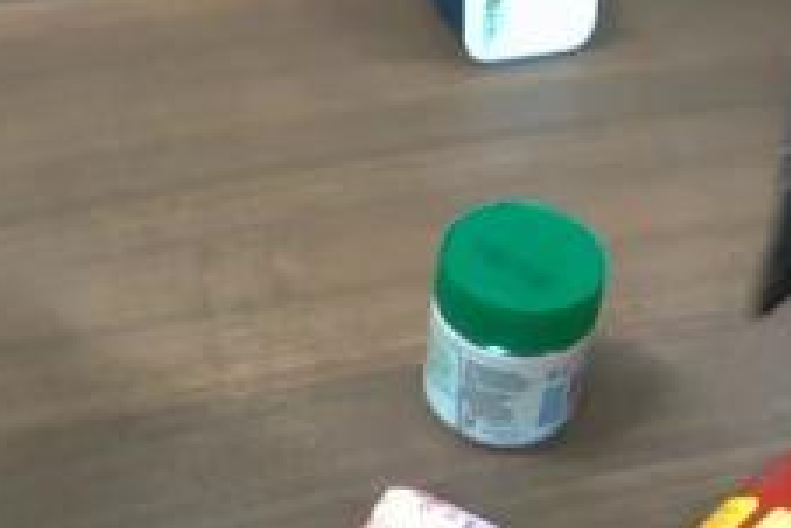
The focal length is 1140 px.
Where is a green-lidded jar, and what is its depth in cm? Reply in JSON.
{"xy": [519, 277], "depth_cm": 43.9}
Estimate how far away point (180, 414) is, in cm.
49.5
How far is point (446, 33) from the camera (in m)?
0.735
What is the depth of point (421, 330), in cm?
53.4
